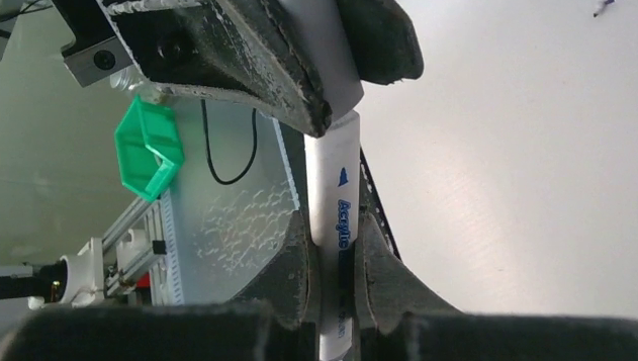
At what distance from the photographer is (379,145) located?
524 mm

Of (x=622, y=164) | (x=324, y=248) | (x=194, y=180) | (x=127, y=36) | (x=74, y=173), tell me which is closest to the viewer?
(x=324, y=248)

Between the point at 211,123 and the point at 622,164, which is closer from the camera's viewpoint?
the point at 622,164

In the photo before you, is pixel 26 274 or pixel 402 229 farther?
pixel 26 274

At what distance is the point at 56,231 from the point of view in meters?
1.887

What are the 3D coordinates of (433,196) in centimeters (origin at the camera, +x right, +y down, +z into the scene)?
(12.3, 1.7, 46.2)

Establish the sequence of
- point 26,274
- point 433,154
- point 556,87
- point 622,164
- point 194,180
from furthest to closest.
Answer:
point 26,274
point 194,180
point 433,154
point 556,87
point 622,164

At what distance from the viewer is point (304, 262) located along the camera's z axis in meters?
0.098

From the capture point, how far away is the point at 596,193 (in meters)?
0.349

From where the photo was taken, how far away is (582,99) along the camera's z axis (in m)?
0.364

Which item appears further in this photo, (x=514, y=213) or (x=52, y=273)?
(x=52, y=273)

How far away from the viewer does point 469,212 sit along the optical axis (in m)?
0.429

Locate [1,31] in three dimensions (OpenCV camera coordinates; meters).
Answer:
(-0.571, -0.269, 0.807)

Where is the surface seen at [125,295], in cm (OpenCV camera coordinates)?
(-42.9, 25.7, 100.3)

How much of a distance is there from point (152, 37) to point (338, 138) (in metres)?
0.074

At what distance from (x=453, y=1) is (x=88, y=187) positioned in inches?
66.40

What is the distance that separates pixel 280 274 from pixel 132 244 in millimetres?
939

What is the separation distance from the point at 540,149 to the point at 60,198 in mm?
1827

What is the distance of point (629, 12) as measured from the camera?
13.60 inches

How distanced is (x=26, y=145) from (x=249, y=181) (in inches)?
45.89

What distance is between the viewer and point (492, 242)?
16.07 inches

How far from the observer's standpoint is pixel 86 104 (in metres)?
1.445

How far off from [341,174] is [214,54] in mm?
53
